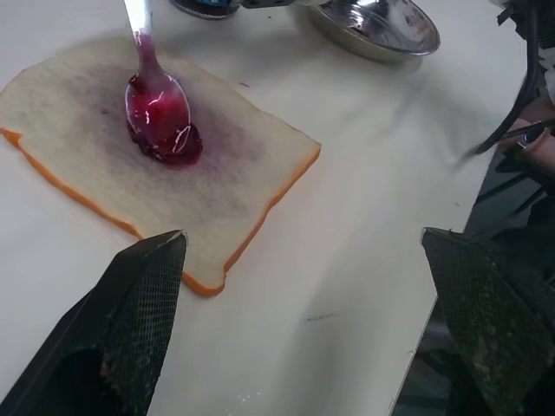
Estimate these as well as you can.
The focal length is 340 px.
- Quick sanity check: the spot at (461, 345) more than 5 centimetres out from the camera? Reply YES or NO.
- YES
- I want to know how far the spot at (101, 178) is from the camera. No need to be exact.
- ~14 centimetres
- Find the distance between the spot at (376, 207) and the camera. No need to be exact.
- ~19 centimetres
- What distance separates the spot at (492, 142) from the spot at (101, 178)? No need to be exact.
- ~26 centimetres
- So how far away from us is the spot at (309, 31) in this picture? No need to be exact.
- ~29 centimetres
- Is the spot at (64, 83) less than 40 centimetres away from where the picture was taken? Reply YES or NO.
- YES
